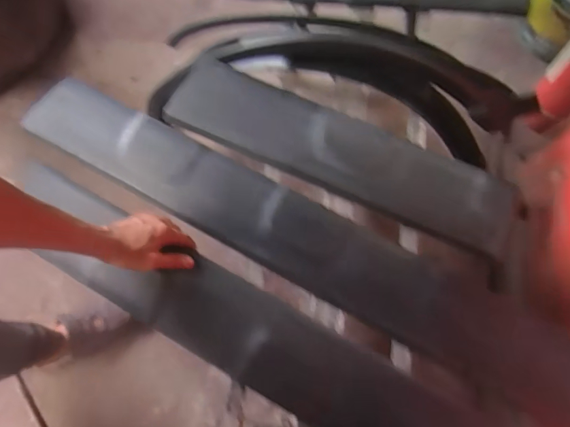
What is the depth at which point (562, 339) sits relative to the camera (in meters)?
0.598

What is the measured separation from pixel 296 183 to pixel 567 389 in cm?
52.2

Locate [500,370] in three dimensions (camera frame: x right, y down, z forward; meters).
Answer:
(0.342, 0.249, 0.613)

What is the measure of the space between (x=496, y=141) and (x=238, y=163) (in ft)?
2.117

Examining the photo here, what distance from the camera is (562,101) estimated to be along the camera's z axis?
0.901 m

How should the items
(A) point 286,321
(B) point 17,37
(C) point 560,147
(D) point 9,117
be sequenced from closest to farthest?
(A) point 286,321 → (C) point 560,147 → (B) point 17,37 → (D) point 9,117

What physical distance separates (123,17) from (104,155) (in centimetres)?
80.1

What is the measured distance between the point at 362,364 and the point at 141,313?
33.9 cm

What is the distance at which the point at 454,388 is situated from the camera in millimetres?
570

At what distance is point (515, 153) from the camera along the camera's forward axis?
3.159 feet

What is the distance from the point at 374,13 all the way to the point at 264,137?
32.6 cm

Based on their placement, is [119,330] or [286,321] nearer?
[286,321]

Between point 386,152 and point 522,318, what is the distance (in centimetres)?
34.1

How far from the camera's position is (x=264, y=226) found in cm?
62.5

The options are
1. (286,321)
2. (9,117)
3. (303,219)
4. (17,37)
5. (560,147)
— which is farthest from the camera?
(9,117)

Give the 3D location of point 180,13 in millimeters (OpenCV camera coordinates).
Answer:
(-310, -595, 1148)

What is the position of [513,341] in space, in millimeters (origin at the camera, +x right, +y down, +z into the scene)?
(363, 204, 615)

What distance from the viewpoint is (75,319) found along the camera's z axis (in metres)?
0.873

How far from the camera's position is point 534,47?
107.3cm

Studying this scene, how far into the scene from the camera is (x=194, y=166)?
64.9cm

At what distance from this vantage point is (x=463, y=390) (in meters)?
0.573

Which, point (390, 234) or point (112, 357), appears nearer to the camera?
point (390, 234)

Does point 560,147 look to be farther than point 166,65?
No
